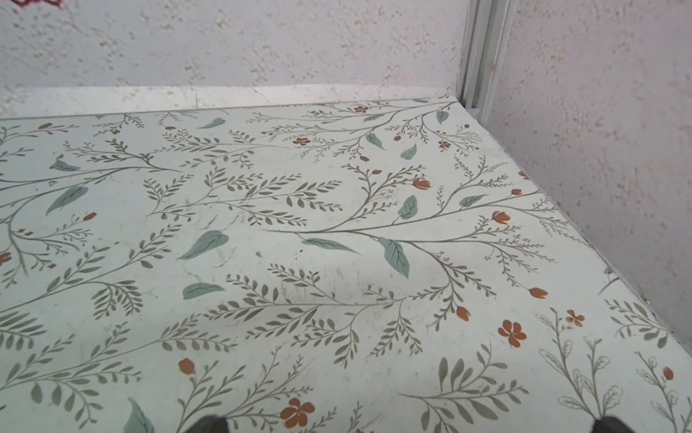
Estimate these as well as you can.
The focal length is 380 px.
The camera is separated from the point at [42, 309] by 24cm.
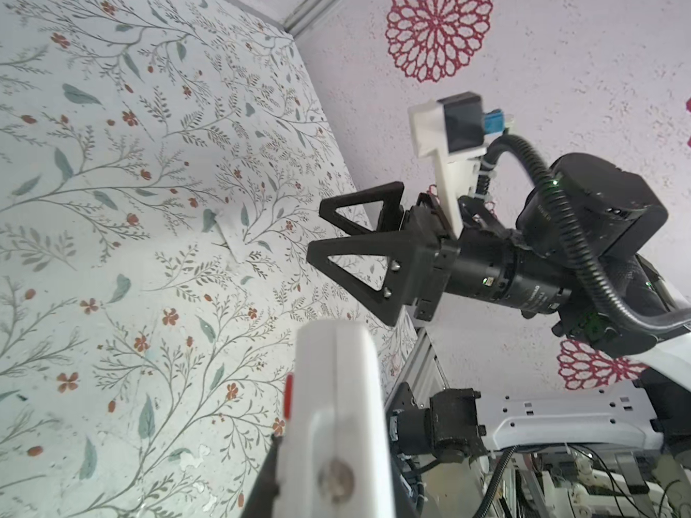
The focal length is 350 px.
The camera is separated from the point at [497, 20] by 66cm.
